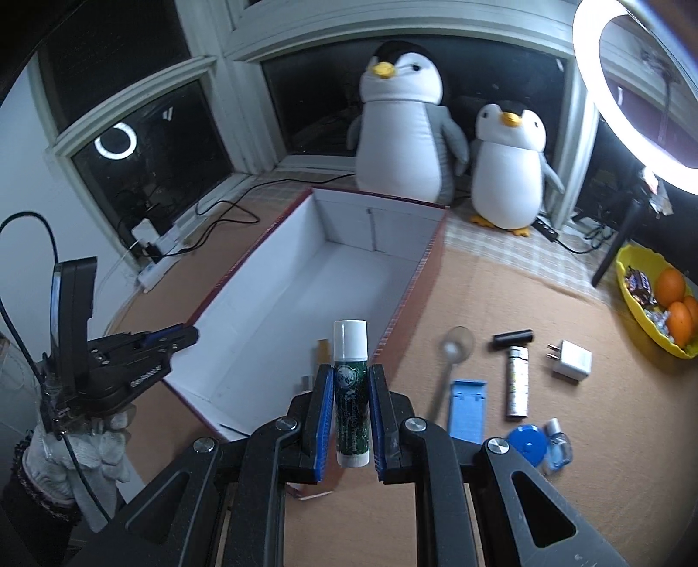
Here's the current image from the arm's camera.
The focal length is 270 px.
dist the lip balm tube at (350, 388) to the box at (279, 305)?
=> 271mm
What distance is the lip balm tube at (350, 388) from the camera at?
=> 112mm
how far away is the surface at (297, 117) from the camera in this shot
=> 548mm
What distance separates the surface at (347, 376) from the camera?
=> 114mm
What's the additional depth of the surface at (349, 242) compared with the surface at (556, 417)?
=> 195mm
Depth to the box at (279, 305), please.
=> 363mm
